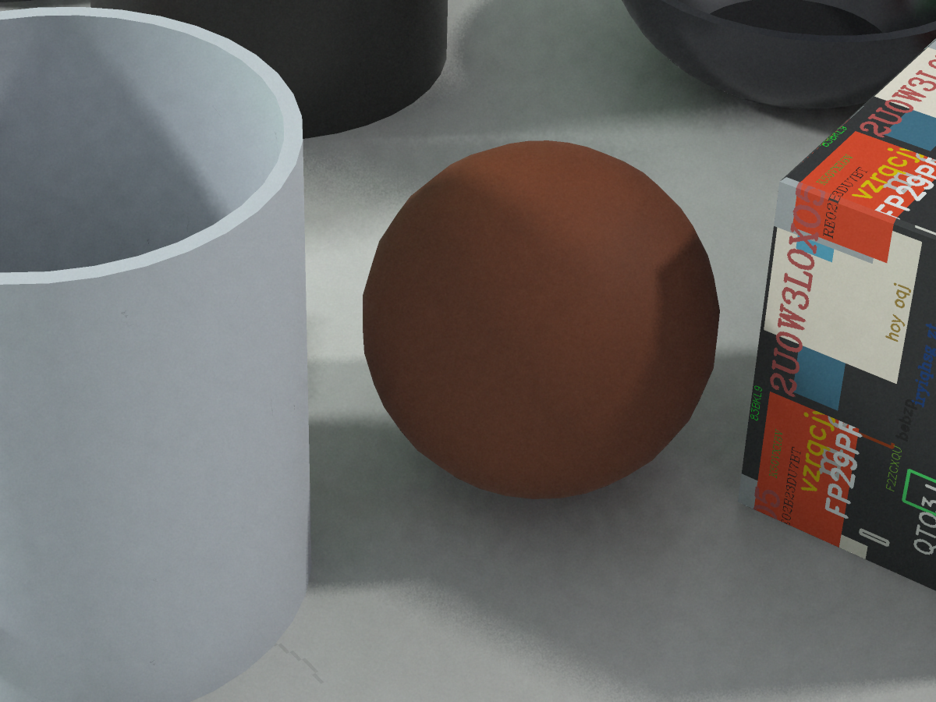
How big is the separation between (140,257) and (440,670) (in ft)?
0.341

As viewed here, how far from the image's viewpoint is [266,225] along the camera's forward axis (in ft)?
1.155

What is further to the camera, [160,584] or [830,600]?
[830,600]

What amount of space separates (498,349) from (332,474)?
6.1 cm

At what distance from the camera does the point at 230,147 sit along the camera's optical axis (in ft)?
1.304

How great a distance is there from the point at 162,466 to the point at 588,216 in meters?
0.091

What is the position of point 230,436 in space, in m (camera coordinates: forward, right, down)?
(0.366, -0.038, 0.014)

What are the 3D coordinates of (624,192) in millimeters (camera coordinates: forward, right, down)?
(407, 28, -28)

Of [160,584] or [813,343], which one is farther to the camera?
[813,343]

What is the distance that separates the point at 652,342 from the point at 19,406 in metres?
0.115

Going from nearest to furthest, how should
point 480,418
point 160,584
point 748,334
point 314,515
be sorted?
point 160,584 → point 480,418 → point 314,515 → point 748,334

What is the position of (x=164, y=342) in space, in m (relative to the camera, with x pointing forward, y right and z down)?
(0.346, -0.046, -0.001)

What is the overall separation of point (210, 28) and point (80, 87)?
12.0 cm

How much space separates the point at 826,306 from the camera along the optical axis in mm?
401

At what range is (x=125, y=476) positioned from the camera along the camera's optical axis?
357 millimetres

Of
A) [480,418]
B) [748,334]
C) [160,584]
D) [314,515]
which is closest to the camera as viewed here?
[160,584]

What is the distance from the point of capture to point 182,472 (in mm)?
363

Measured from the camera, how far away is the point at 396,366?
1.339 ft

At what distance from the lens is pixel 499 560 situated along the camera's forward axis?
424mm

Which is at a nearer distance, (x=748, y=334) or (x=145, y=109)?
(x=145, y=109)

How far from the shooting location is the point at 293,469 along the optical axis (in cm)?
39.1

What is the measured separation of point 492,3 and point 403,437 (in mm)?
178

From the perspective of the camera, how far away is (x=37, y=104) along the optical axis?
1.326 ft
